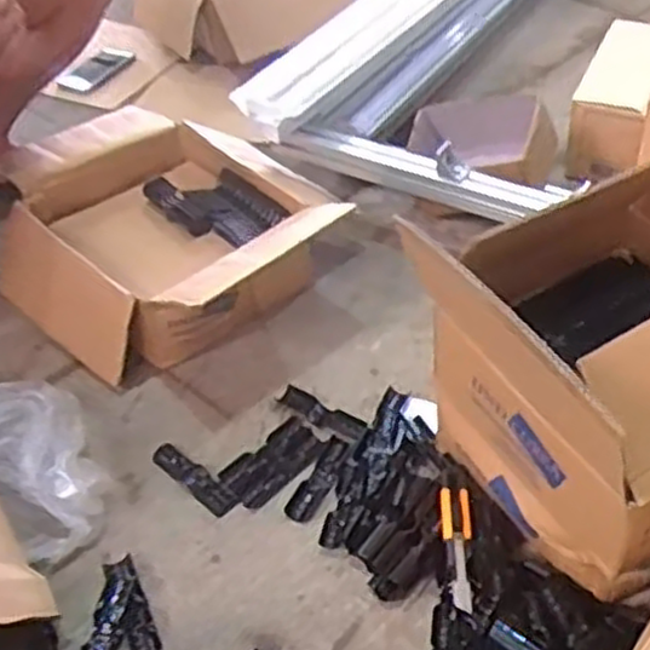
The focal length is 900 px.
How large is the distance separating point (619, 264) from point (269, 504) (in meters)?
0.496

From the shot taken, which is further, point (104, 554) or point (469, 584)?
point (104, 554)

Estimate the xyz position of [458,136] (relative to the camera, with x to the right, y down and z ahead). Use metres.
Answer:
(0.222, -0.311, 1.490)

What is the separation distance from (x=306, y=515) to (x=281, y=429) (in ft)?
0.461

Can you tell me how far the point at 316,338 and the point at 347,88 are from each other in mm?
437

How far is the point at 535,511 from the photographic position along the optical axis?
919 mm

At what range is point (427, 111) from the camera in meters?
1.445

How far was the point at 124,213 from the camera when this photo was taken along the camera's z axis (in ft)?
4.581

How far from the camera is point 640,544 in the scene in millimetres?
787

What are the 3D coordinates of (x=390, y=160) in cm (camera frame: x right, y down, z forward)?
(10.0, -24.3, 134.8)

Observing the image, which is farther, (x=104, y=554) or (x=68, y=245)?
(x=68, y=245)

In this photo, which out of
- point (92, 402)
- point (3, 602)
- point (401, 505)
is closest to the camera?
point (3, 602)

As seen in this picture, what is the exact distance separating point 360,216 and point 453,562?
677mm

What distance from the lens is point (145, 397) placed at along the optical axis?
1.220 metres

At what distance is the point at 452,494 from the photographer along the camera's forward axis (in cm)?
99.2

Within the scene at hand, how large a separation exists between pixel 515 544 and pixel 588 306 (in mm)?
294

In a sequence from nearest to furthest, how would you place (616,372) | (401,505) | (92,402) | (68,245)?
(616,372) → (401,505) → (92,402) → (68,245)

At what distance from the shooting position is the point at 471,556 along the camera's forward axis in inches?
36.96

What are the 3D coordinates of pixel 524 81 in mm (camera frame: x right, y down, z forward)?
(377, -456, 1684)

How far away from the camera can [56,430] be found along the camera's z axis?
1118 mm

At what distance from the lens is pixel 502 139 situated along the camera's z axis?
5.009 ft

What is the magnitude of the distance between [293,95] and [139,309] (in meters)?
0.428

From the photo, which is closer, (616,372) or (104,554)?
(616,372)
